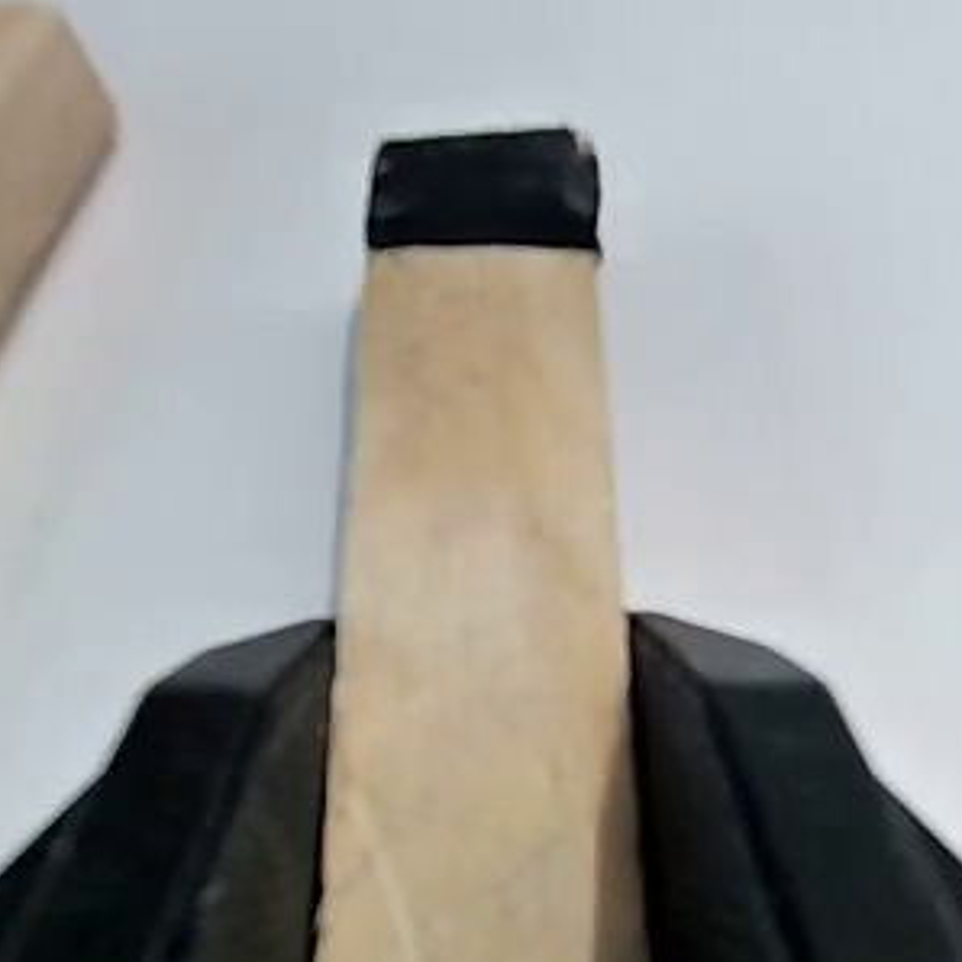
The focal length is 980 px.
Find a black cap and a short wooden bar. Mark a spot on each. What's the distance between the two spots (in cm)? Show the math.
Black cap: at (485, 195), depth ~ 11.7 cm
Short wooden bar: at (472, 443), depth ~ 10.3 cm
Gap in the image plane ~ 3.2 cm
Depth gap = 11.7 - 10.3 = 1.4 cm
Distance = sqrt(gap in the image plane**2 + depth gap**2) = sqrt(3.2**2 + 1.4**2) = 3.5 cm
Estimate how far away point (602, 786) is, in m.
0.085
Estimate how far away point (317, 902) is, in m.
0.083
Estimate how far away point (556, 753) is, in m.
0.086
